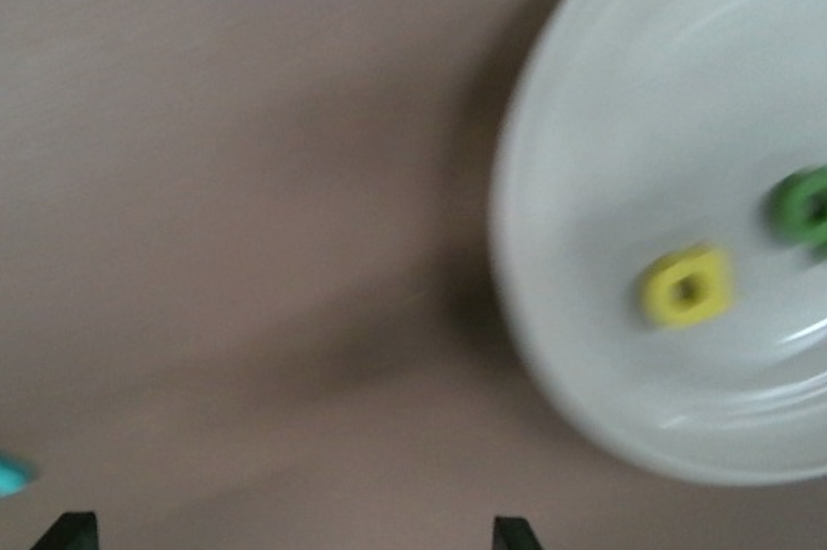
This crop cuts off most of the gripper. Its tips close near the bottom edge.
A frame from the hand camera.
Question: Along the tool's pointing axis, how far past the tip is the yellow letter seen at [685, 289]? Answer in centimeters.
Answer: 6.5

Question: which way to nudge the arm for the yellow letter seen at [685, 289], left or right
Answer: right

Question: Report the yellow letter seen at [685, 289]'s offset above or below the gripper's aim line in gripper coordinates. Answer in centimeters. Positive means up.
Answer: 5.2

